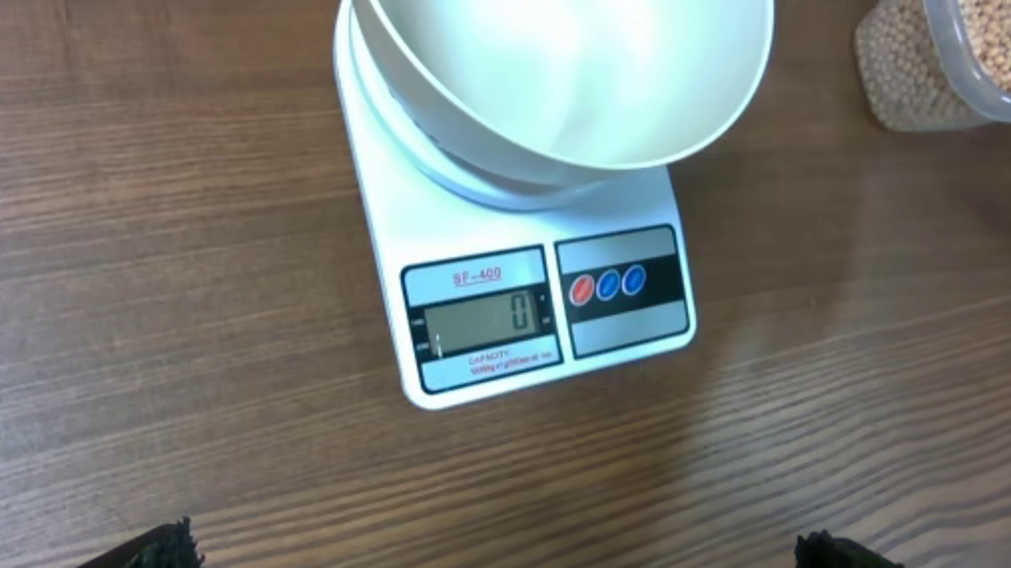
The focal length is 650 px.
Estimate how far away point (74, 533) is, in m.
0.237
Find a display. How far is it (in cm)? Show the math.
Pixel: (483, 321)
Edge pixels: (427, 334), (536, 312)
Apparent size = sqrt((536 - 427)**2 + (334 - 312)**2) = 111 px
Actual size ~ 5.1 cm
Distance from the camera = focal length * actual size / apparent size = 650 * 5.1 / 111 = 29.9 cm
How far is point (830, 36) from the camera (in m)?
0.409
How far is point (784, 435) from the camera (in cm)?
35.6
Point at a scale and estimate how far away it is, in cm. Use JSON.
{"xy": [537, 274], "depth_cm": 29.3}
